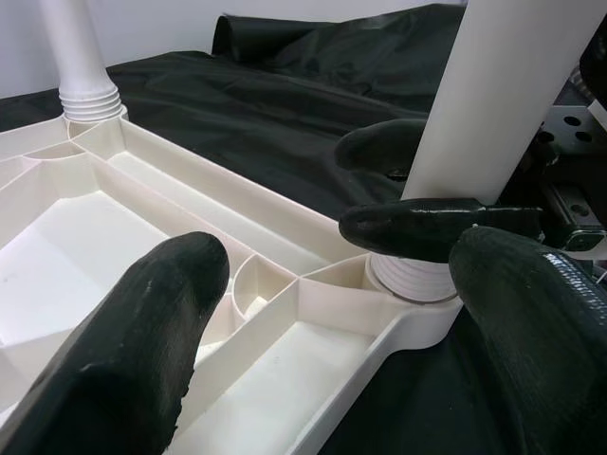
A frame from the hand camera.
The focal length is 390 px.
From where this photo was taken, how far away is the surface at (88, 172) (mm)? 291 millimeters from the camera.
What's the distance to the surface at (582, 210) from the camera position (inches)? The surface at (582, 210) sits about 6 inches away.
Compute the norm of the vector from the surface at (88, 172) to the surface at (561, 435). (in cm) About 32 centimeters.
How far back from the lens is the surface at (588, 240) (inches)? Depth: 6 inches.
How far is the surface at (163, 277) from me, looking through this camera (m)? Roughly 0.07 meters from the viewpoint.
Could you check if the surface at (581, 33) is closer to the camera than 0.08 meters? No
